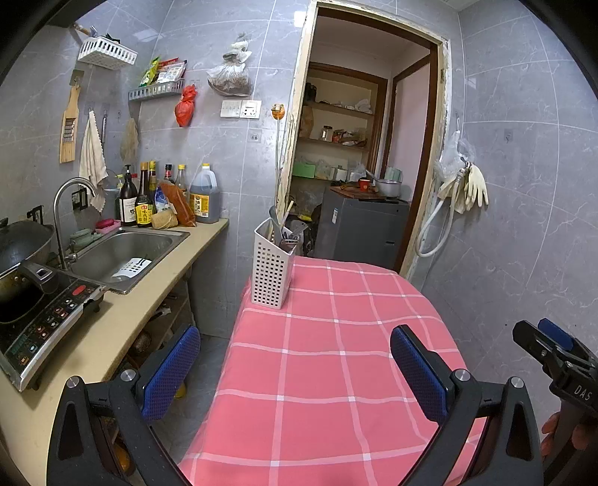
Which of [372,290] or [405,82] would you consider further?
[405,82]

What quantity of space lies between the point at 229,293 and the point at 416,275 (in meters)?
1.016

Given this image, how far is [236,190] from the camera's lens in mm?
960

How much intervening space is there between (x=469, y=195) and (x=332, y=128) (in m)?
1.668

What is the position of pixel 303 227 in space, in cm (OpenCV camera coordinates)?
(7.0, -28.8, 199.3)

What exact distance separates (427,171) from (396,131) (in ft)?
3.208

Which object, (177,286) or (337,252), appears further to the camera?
(337,252)

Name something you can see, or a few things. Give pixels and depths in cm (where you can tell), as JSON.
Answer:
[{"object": "sink", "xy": [123, 250], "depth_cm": 73.7}, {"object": "counter", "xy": [123, 321], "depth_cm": 35.2}, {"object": "holder", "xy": [272, 267], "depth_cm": 46.0}, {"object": "utensils", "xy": [285, 228]}, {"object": "table", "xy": [336, 374], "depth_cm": 34.0}]

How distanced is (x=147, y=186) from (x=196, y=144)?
288 millimetres

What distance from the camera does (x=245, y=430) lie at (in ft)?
0.740

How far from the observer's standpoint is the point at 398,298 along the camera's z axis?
0.571 metres

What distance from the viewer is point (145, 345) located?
67.2 cm

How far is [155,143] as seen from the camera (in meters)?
0.838

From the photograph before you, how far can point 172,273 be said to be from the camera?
0.540 m

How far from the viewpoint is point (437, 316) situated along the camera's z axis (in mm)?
509

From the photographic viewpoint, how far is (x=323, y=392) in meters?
0.301

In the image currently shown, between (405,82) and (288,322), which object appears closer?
(288,322)

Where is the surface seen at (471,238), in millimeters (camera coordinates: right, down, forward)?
(772, -98, 794)
